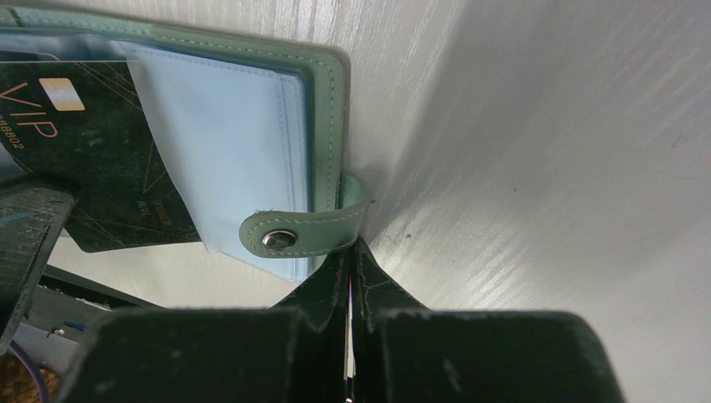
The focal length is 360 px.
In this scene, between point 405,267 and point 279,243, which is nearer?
point 279,243

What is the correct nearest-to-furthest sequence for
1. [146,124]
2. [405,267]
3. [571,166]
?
[571,166]
[146,124]
[405,267]

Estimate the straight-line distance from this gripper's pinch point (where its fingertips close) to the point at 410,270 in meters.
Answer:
0.03

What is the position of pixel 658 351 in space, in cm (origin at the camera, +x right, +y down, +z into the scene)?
(12.6, 6.2, 14.9)

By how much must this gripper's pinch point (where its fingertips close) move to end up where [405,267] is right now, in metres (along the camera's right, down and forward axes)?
(0.023, 0.010, 0.004)

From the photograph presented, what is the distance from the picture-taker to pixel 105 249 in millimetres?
166

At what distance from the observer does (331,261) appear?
112mm

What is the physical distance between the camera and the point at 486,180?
0.371 feet

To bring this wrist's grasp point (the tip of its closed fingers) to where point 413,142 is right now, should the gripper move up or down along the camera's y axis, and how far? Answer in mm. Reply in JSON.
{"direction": "up", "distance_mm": 35}

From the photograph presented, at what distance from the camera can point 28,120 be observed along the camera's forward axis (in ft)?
0.39

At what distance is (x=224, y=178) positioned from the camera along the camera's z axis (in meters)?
0.13

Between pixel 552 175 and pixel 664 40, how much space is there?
0.131 ft

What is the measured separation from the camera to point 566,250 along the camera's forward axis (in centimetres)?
12.4

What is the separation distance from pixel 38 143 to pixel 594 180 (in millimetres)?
181

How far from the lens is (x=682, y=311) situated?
13.0cm

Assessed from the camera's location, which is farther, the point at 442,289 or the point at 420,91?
the point at 442,289

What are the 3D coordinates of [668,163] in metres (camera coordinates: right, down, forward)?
(0.083, -0.010, 0.095)

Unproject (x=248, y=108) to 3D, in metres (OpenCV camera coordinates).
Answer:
(-0.031, -0.028, 0.107)

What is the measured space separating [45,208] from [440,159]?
0.14 meters

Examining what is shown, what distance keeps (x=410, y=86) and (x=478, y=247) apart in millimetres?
67

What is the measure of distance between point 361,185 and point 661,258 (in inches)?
3.94

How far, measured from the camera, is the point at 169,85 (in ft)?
0.36

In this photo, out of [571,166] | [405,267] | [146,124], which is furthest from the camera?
[405,267]

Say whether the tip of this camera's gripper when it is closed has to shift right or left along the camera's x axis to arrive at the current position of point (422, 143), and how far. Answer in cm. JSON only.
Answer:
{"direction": "right", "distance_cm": 2.2}

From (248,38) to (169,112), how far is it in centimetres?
3.9

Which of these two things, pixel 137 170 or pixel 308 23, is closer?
pixel 308 23

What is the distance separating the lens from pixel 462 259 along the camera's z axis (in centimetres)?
14.0
